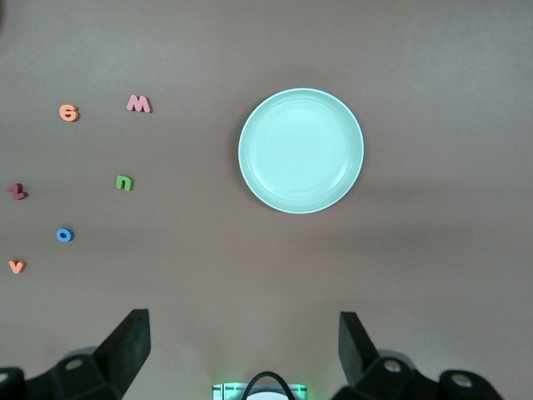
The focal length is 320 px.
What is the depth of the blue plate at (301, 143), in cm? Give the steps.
Actual span ≈ 19.7 cm
Edges: (238, 150), (363, 150)
Span in the image = 363 − 238 = 125 px
Distance = focal length × actual span / span in the image = 320 × 19.7 / 125 = 50.4 cm
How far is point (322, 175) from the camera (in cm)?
53.9
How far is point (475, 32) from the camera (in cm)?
48.5
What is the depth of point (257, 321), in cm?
61.6
